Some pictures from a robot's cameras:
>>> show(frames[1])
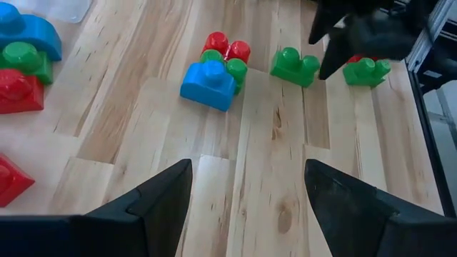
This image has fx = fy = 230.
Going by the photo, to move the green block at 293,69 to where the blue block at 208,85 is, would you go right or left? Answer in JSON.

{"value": "left"}

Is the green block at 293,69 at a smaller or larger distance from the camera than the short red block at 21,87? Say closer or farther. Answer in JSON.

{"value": "farther"}

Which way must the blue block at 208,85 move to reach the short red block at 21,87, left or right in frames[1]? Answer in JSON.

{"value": "left"}

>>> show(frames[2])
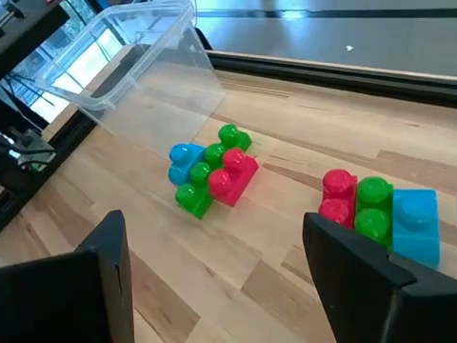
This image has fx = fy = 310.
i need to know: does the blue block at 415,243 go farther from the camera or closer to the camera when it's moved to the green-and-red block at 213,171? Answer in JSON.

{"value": "farther"}

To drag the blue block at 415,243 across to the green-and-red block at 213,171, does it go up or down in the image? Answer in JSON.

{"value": "up"}

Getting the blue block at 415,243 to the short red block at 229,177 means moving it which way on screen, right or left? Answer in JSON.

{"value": "left"}

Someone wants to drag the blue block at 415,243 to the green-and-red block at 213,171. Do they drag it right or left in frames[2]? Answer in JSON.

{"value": "left"}

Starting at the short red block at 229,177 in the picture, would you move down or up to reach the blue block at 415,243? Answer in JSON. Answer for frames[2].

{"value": "down"}

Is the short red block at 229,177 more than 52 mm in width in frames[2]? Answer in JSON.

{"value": false}

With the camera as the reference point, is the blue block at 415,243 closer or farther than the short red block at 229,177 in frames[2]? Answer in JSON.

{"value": "closer"}

